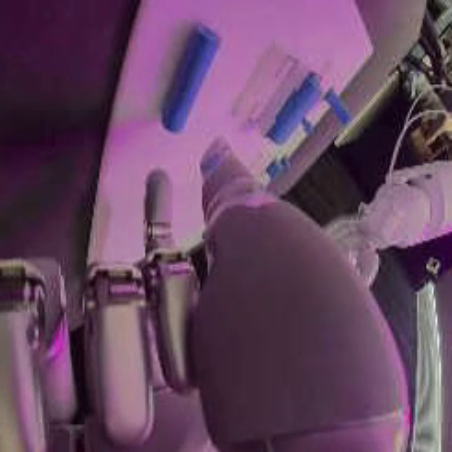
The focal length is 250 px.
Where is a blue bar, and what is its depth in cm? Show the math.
Pixel: (193, 76)
Edges: (167, 130), (209, 28)
Span in pixels = √((209 − 167)² + (130 − 28)²) = 110 px
True span ≈ 4.9 cm
Depth = focal length × true span / span in pixels = 250 × 4.9 / 110 = 11.1 cm
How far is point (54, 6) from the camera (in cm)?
6.2
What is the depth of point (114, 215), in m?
0.190
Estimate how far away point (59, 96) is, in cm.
9.1
